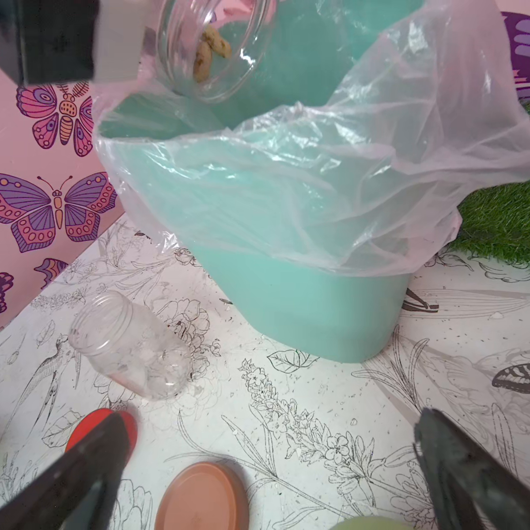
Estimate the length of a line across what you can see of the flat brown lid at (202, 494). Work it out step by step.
Physical span ≈ 7.9 cm
Edge pixels: (164, 494), (248, 494)
Span in the image = 248 − 164 = 84 px
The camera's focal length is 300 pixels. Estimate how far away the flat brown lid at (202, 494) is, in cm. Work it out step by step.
Distance from the camera = focal length × physical span / span in the image = 300 × 7.9 / 84 = 28.2 cm
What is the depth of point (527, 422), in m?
0.24
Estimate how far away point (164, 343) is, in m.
0.33
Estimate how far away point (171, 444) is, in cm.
32.5
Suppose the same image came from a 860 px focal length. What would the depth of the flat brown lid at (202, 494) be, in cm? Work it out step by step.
Distance from the camera = focal length × physical span / span in the image = 860 × 7.9 / 84 = 80.9 cm
